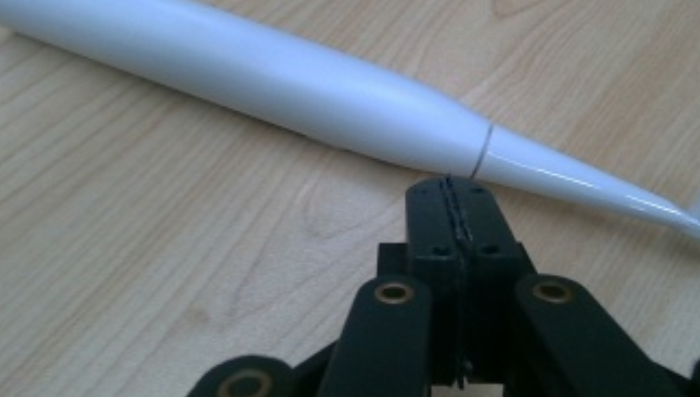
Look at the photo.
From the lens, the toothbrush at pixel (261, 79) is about 12.6 cm away.
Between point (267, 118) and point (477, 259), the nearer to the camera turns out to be point (477, 259).
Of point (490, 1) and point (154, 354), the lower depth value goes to point (154, 354).
